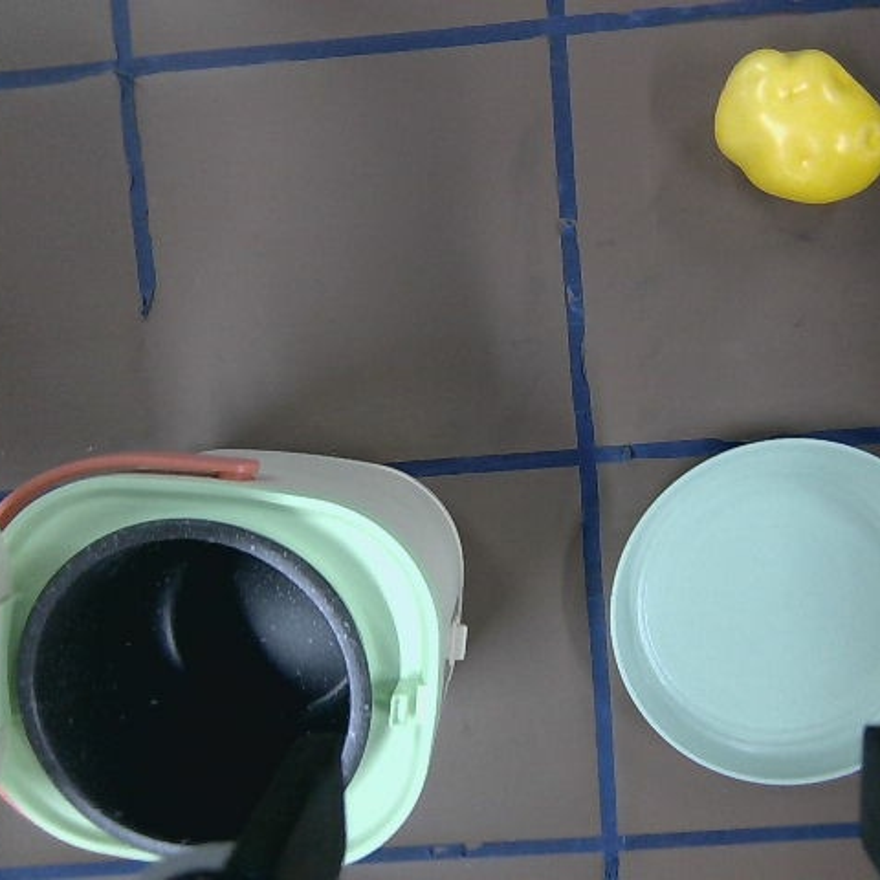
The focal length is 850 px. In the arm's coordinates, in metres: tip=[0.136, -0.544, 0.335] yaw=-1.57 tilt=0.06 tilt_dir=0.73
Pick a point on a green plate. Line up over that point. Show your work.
Green plate: pixel (792, 587)
Spot straight below the gripper: (579, 510)
Offset right in the picture ~ 0.123 m
Offset up in the picture ~ -0.046 m
Picture right, in the arm's axes = (cos(yaw), sin(yaw)) = (cos(-1.57), sin(-1.57)) = (0.001, -1.000)
Picture up, in the arm's axes = (-sin(yaw), cos(yaw)) = (1.000, 0.001)
Move = offset right * picture right + offset up * picture up = 0.123 * (0.001, -1.000) + (-0.046) * (1.000, 0.001) = (-0.046, -0.123) m
Target = tip + move = (0.136, -0.544) + (-0.046, -0.123) = (0.090, -0.667) m
Length of the move = sqrt((-0.046)**2 + (-0.123)**2) = 0.131 m
Lined up before moving (within 0.02 m)? 0.131 >= 0.02, so no
